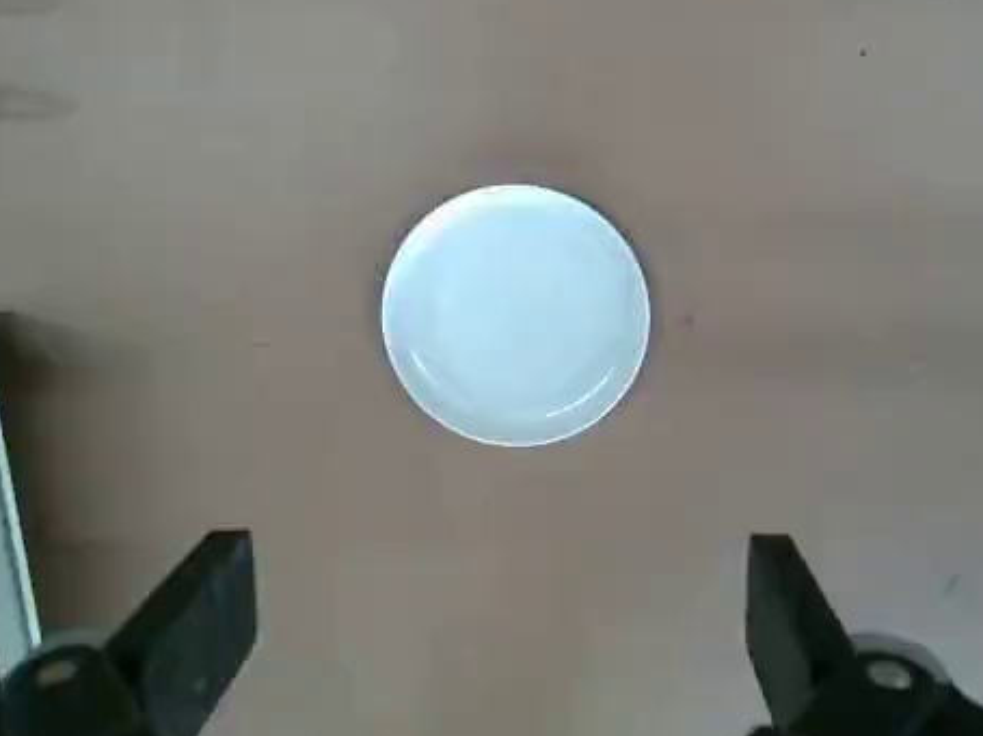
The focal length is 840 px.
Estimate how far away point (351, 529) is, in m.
0.630
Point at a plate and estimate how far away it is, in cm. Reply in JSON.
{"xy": [519, 316], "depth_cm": 58.7}
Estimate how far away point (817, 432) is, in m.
0.607
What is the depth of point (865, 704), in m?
0.091
